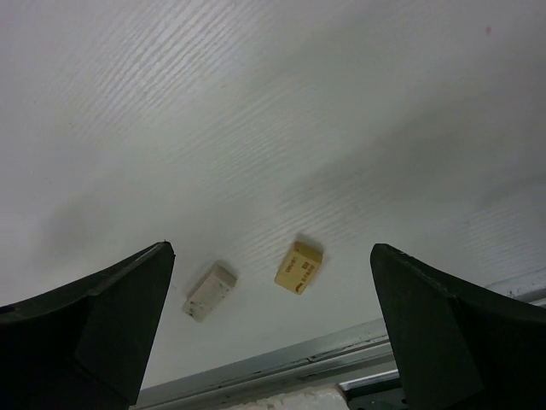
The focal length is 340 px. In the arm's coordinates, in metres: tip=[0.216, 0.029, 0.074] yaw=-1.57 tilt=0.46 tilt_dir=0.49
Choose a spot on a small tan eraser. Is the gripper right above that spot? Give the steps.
Small tan eraser: at (302, 262)
Where the gripper would land: (298, 187)
Offset right in the image ≈ 0.006 m
Offset up in the image ≈ -0.049 m
Image right, in the arm's axes = (cos(yaw), sin(yaw)) = (cos(-1.57), sin(-1.57)) = (0.001, -1.000)
Image up, in the arm's axes = (-sin(yaw), cos(yaw)) = (1.000, 0.001)
Move = offset right · image right + offset up · image up = 0.006 · (0.001, -1.000) + (-0.049) · (1.000, 0.001) = (-0.049, -0.006) m
Target = tip + move = (0.216, 0.029) + (-0.049, -0.006) = (0.167, 0.023) m
Distance to move = √((-0.049)² + (-0.006)²) = 0.049 m
Lined up (within 0.02 m)? 0.049 ≥ 0.02, so no
